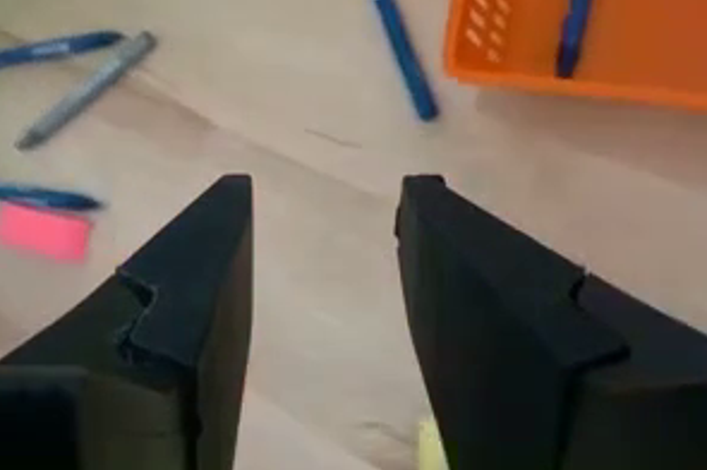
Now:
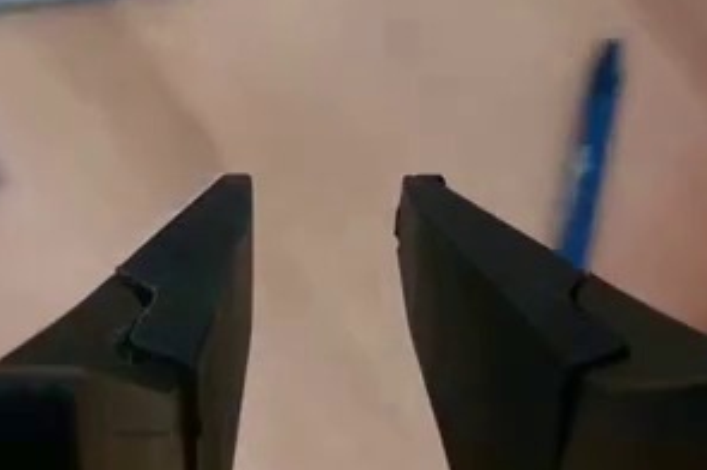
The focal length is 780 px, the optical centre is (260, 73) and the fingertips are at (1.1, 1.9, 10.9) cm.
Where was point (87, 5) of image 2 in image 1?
[112, 86]
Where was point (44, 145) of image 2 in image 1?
[121, 169]
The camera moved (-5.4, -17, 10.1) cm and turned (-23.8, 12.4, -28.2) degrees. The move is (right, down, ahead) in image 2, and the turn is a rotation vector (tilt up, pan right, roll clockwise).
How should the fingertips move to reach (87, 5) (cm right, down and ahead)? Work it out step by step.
Match in image 1: (112, 86)
Lens distortion: small
With the camera's turn undone = (112, 86) rotated by (23.8, -12.4, 28.2) degrees = (7, -390)
Disparity in y = -390 - 5 = -395 px
Pixels from centre = -390 - 73 = -463 px
Depth = (focal length * move down - pixels from centre * move ahead) / disparity = (780 * (-17) - (-463) * 10.1) / (-395) = (-13260 - (-4676.3)) / (-395) = -8583.7 / (-395) = 21.7 cm
Right of the camera = (x - centre x) * depth / focal length = (87 - 260) * 21.7 / 780 = -4.8 cm
Down from the camera = (y - centre y) * depth / focal length = (5 - 73) * 21.7 / 780 = -1.9 cm
From the fingertips = (right, down, depth) - fingertips = (-4.8, -1.9, 21.7) - (1.1, 1.9, 10.9) = (-5.9, -3.8, 10.8) cm
Between the fingers? no
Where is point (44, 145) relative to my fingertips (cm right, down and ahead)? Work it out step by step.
Match in image 1: (121, 169)
Lens distortion: small
With the camera's turn undone = (121, 169) rotated by (23.8, -12.4, 28.2) degrees = (-20, -290)
Disparity in y = -290 - 145 = -435 px
Pixels from centre = -290 - 73 = -363 px
Depth = (focal length * move down - pixels from centre * move ahead) / disparity = (780 * (-17) - (-363) * 10.1) / (-435) = (-13260 - (-3666.3)) / (-435) = -9593.7 / (-435) = 22.1 cm
Right of the camera = (x - centre x) * depth / focal length = (44 - 260) * 22.1 / 780 = -6.1 cm
Down from the camera = (y - centre y) * depth / focal length = (145 - 73) * 22.1 / 780 = 2.0 cm
From the fingertips = (right, down, depth) - fingertips = (-6.1, 2.0, 22.1) - (1.1, 1.9, 10.9) = (-7.2, 0.1, 11.2) cm
Between the fingers? no
